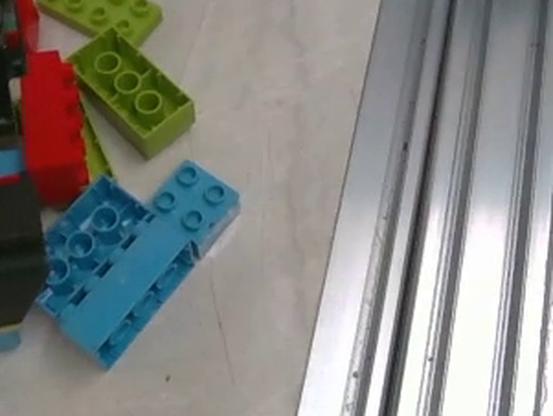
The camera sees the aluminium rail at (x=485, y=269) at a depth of 341 mm.
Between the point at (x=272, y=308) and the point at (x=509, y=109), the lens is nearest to the point at (x=272, y=308).
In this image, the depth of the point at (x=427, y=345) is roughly 325 mm.
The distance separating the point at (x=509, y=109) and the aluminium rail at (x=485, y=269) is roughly 91 mm.
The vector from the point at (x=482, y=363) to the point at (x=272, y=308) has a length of 96 mm.
